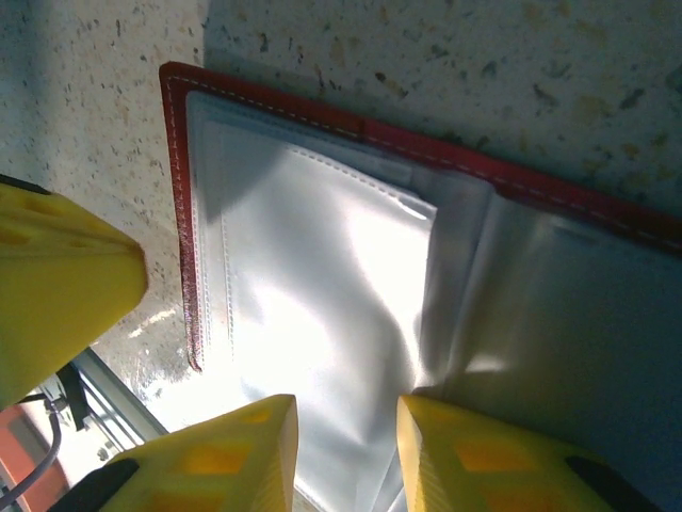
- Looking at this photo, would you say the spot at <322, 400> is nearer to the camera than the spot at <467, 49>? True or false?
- false
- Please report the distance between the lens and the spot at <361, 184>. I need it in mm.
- 77 mm
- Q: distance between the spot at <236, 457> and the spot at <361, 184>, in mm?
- 52 mm
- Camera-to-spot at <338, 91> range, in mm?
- 80 mm
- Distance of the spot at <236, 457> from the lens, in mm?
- 68 mm
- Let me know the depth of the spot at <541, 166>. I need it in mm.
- 63 mm
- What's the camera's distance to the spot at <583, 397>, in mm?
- 67 mm
